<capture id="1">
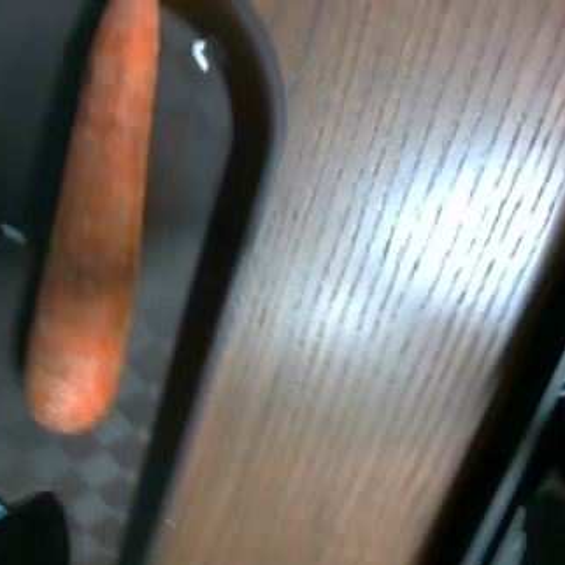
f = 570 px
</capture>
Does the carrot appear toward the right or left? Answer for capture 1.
left
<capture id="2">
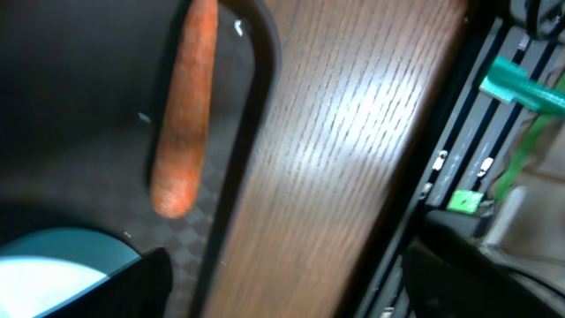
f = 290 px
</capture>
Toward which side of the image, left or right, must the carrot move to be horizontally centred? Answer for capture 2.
right
